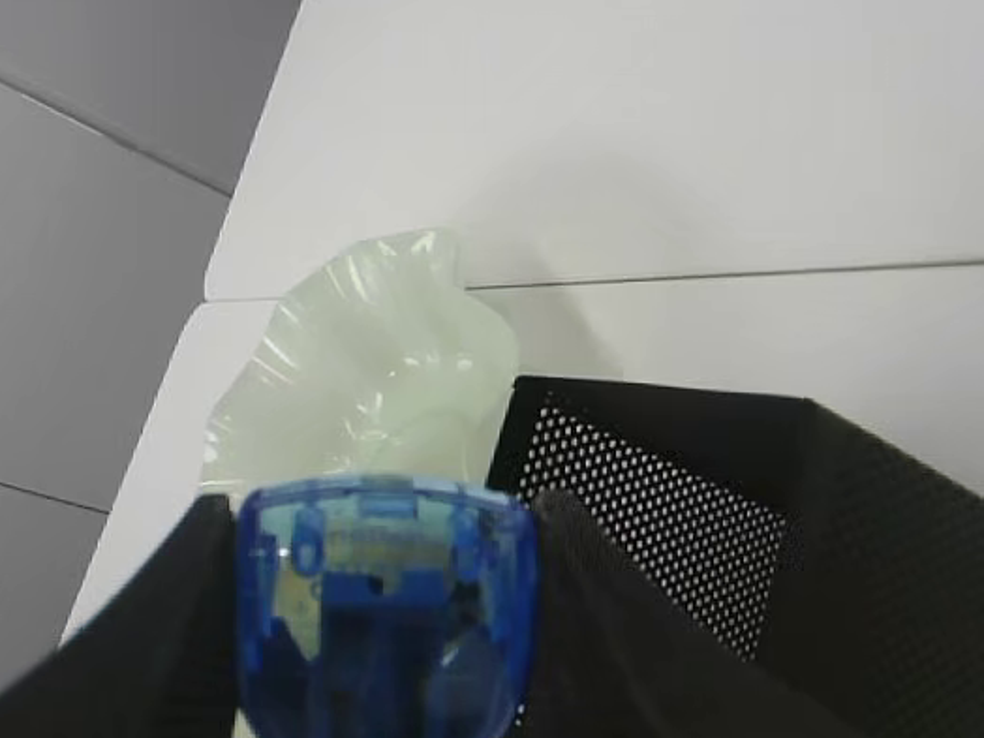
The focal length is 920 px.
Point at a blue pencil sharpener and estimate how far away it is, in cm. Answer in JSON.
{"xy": [389, 586], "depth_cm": 10.8}
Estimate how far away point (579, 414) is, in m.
0.21
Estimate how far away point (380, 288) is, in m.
0.41
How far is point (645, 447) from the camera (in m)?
0.22
